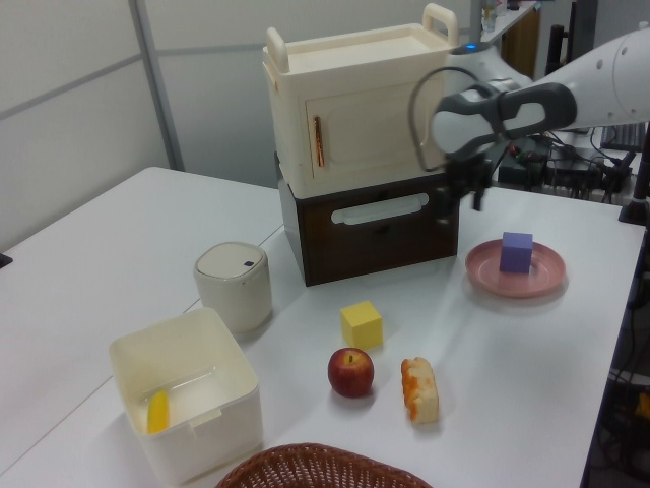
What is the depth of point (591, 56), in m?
0.771
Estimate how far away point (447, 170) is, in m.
1.140
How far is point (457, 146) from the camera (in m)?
0.942
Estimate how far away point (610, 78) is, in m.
0.740
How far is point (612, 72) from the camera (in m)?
0.732
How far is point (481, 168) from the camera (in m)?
1.118
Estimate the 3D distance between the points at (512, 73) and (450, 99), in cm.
12.0
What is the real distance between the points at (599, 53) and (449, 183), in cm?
41.9
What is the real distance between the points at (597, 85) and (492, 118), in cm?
15.1
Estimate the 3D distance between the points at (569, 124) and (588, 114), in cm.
2.7
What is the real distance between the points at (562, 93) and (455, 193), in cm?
39.1
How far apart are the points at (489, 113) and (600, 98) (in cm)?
15.6
